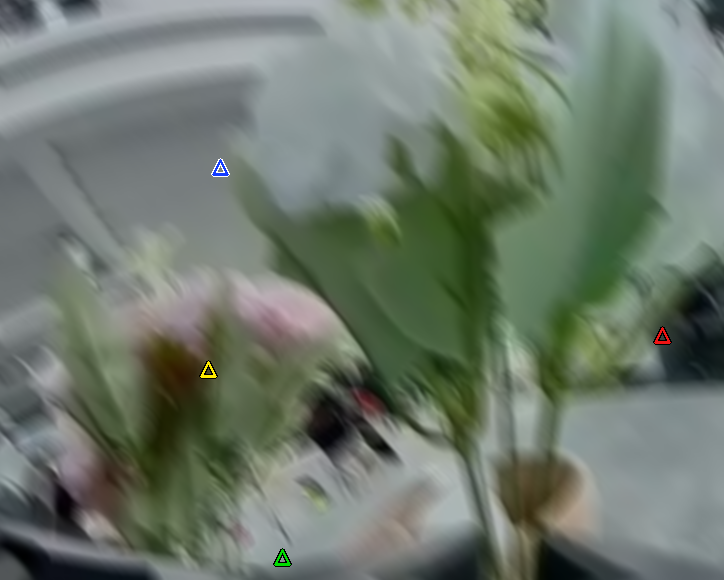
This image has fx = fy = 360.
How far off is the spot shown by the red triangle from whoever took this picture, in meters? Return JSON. {"answer_m": 2.23}
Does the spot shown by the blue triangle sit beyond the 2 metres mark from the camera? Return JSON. {"answer": true}
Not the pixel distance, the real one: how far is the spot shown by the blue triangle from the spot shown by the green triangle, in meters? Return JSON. {"answer_m": 3.01}
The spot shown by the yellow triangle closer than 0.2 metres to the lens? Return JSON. {"answer": true}
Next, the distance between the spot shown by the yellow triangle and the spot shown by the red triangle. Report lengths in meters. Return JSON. {"answer_m": 3.21}
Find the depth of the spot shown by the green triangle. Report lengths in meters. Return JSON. {"answer_m": 0.50}
